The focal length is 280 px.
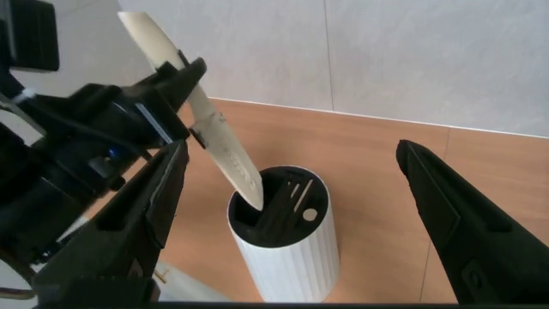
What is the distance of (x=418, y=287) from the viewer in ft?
1.43

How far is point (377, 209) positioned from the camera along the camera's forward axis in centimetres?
55.9

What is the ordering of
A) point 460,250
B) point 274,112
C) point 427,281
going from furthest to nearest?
1. point 274,112
2. point 427,281
3. point 460,250

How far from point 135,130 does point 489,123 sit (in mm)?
760

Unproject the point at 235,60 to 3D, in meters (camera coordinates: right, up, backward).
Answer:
(-0.123, 0.304, -0.920)

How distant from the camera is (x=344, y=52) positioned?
2.362ft

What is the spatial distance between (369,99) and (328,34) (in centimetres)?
21.0

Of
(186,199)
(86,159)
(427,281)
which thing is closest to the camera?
(86,159)

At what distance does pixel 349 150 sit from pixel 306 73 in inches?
10.59

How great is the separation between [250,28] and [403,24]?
41.4cm

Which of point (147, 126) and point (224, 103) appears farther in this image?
point (224, 103)

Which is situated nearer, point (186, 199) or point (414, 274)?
point (414, 274)

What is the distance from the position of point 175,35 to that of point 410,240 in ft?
3.11

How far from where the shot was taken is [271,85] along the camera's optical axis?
3.002 feet

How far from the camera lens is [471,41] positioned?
0.57 meters

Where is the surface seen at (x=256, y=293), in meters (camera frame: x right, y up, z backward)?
(-0.027, -0.244, -0.482)

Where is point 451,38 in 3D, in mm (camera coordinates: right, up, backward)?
(376, 241, -582)

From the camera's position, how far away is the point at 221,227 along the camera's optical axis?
0.61m

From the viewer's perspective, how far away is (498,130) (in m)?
0.65

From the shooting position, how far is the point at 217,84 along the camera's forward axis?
1.04 m

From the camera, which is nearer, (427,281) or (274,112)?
(427,281)

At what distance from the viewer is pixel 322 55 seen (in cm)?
75.3

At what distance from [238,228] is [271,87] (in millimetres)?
642
